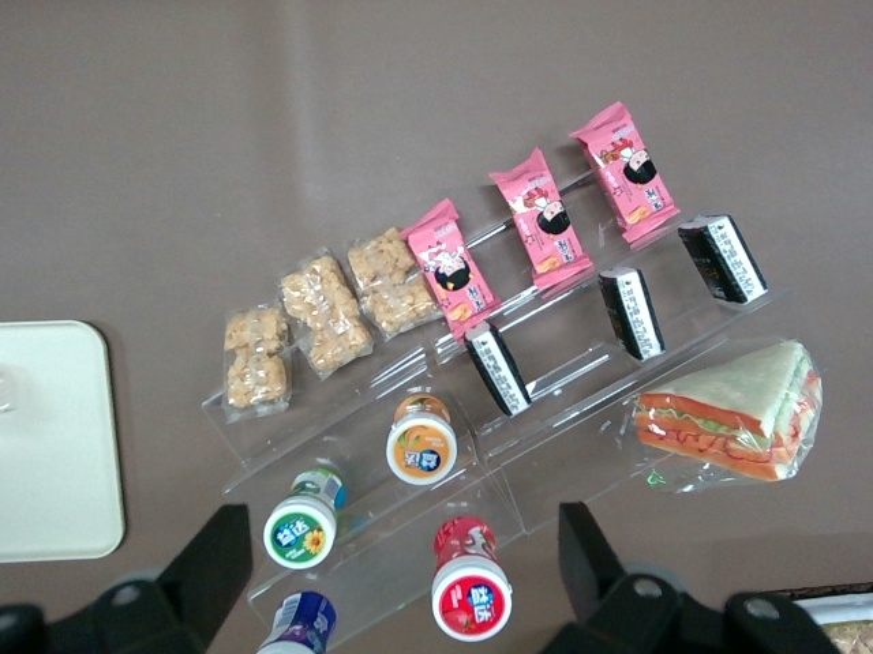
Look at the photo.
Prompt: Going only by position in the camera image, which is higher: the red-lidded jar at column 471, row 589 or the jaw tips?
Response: the jaw tips

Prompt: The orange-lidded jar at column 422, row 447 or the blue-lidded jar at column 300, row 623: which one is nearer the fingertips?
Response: orange-lidded jar

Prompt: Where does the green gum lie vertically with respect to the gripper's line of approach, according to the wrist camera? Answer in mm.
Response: 135 down

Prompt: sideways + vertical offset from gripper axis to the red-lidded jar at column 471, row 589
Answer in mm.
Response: 28 right; 151 down

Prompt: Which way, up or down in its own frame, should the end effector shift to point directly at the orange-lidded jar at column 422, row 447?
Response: down

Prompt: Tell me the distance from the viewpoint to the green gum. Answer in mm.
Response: 414

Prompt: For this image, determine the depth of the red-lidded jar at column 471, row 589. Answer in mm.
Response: 357

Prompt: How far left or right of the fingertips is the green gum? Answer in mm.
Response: 101 left

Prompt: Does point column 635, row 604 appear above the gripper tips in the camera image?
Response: no

